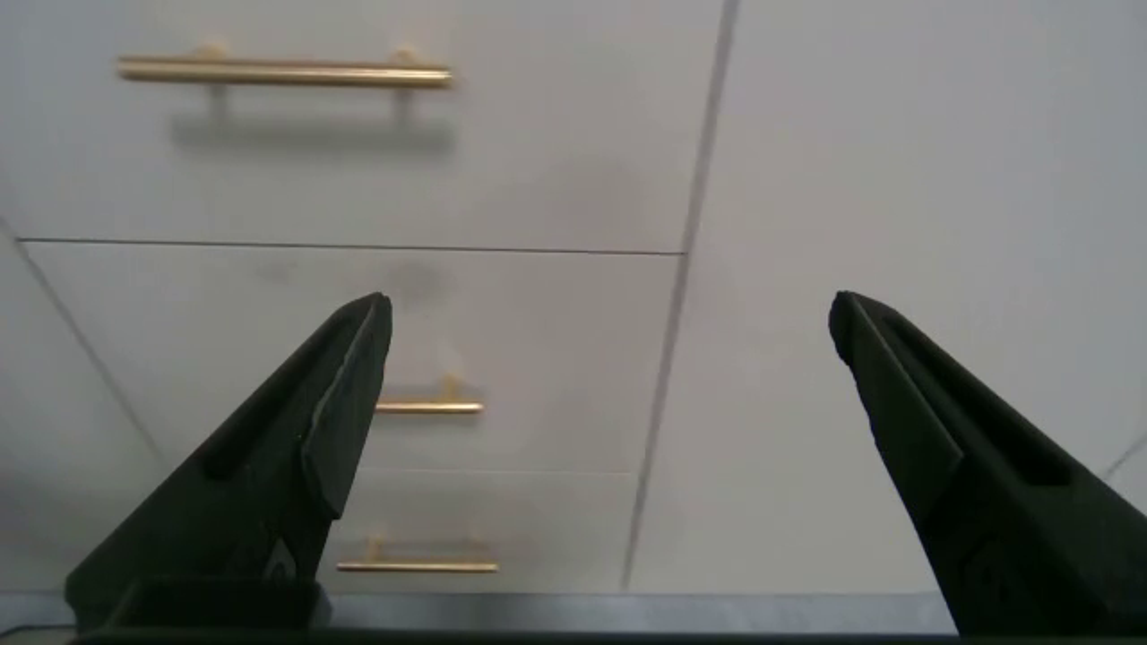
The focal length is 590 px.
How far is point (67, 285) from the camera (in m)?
0.364
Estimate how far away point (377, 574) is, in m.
0.634
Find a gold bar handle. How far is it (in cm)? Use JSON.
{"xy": [205, 68], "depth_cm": 25.5}
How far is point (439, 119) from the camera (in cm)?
30.4
